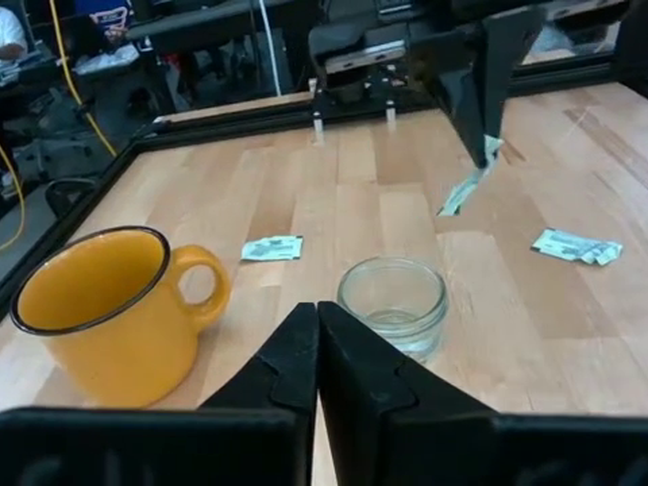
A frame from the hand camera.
[request] If the arm carries something sideways from the cup to the yellow mug, which direction does it move across the picture, right or left?
A. left
B. right
[reply] A.
[request] Which side of the cup needs a block so the yellow mug can't slide sideways into it, right or left, from the camera's view?
A. right
B. left
[reply] B.
